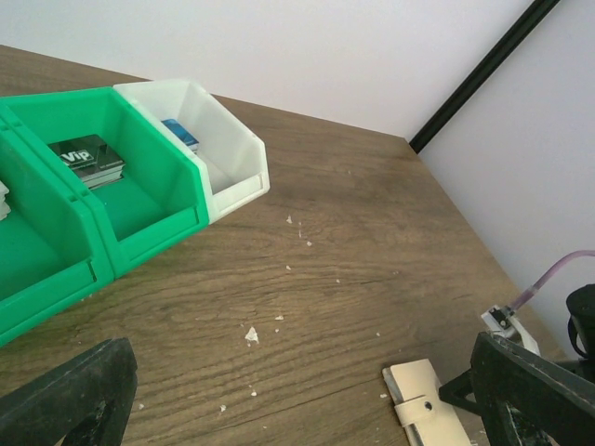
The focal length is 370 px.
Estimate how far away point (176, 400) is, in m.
0.305
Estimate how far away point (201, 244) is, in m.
0.421
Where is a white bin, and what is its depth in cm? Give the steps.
Location: (230, 160)
Edge pixels: (164, 81), (249, 201)
Size in pixels = sqrt((249 - 164)^2 + (201 - 81)^2) = 147 px
True size ≈ 18.6 cm
Distance = focal length * true size / size in pixels = 370 * 18.6 / 147 = 46.8 cm
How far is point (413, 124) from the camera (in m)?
0.932
